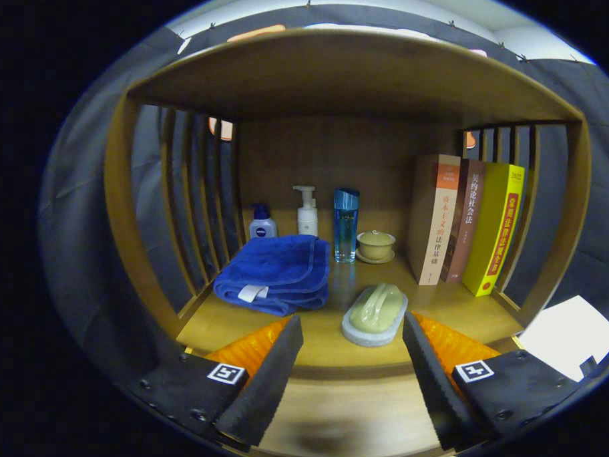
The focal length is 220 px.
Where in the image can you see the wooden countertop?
[331, 331]

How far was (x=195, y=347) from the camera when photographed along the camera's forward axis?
244mm

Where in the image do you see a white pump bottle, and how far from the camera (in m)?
(308, 212), 0.484 m

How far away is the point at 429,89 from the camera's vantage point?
0.196m

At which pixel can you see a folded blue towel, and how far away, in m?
(277, 274), 0.341 m

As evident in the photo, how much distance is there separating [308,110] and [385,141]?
0.639 feet

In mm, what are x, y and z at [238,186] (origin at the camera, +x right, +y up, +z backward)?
(-166, 116, -517)

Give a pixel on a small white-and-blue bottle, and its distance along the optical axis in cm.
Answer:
(263, 222), 50.1 cm

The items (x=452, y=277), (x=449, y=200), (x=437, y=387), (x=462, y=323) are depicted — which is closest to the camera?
(x=437, y=387)

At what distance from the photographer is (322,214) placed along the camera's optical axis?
0.520 meters

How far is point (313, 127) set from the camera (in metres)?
0.454

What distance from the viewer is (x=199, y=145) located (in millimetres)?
335

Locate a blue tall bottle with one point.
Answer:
(346, 224)

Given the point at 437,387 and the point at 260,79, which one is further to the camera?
the point at 260,79

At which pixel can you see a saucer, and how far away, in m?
[376, 259], 0.464 m

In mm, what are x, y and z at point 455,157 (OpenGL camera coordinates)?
(239, 140, -279)

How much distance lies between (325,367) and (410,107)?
492 mm

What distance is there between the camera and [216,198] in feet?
1.375

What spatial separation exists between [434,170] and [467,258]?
21.0cm

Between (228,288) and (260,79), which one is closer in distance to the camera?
(260,79)

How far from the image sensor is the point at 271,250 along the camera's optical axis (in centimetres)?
38.8

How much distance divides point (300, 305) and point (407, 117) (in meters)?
0.483

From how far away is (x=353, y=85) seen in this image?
230mm
